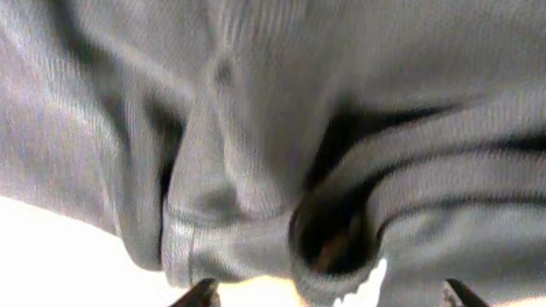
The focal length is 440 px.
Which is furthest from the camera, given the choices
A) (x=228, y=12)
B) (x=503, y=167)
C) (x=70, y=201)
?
(x=70, y=201)

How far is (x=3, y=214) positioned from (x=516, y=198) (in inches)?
7.62

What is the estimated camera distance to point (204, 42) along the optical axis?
0.111 m

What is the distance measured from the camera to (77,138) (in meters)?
0.147

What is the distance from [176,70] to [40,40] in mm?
33

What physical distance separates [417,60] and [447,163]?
3.9 centimetres

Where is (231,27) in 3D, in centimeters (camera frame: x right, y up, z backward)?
(-0.9, 2.9, -10.5)

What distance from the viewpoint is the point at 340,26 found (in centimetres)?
9.8

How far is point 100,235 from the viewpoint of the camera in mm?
200

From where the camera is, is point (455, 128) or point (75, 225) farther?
point (75, 225)

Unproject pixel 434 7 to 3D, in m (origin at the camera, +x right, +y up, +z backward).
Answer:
(0.035, 0.032, -0.091)

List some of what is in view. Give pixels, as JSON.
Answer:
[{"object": "white label", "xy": [361, 298]}]

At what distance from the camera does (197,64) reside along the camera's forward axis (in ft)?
0.386

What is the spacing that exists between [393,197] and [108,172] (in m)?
0.095

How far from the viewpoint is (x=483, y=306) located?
7.4 centimetres

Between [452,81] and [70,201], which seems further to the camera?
[70,201]

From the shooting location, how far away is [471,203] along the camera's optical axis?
5.18 inches

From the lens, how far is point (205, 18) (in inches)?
4.17
